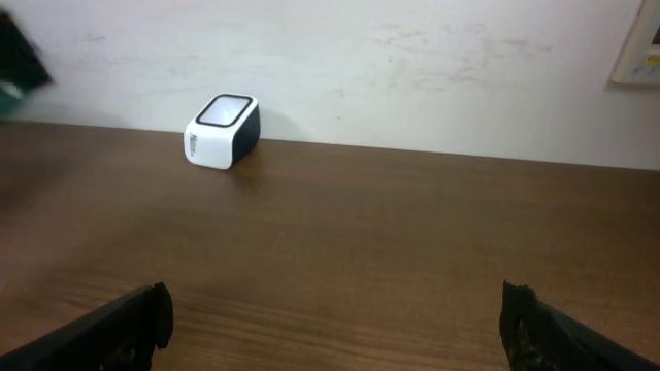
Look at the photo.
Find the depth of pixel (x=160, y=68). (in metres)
Pixel (x=160, y=68) sits about 0.621 metres away.
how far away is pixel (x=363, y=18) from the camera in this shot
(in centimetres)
Pixel (x=363, y=18) sits about 53.0 centimetres away.
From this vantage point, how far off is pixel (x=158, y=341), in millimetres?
I'd estimate 94 millimetres.
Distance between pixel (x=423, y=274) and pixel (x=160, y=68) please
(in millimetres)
Around 584 millimetres.
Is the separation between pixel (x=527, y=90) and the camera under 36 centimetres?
No.
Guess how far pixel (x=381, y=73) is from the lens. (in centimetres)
Pixel (x=381, y=73) sits about 56.7 centimetres away.
